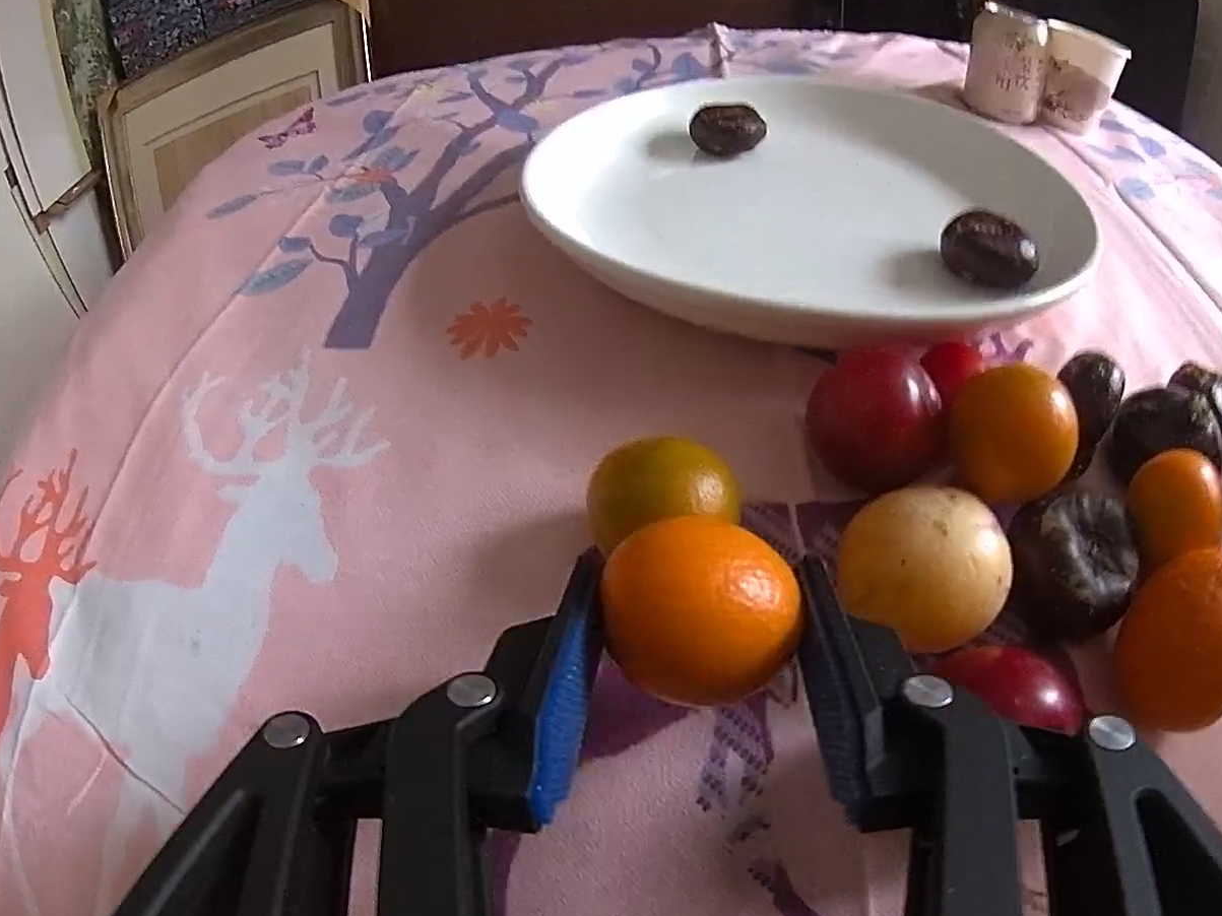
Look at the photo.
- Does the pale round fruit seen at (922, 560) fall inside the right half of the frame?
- Yes
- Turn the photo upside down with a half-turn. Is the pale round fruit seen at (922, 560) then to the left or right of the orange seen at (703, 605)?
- Left
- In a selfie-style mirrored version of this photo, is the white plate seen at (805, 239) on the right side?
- No
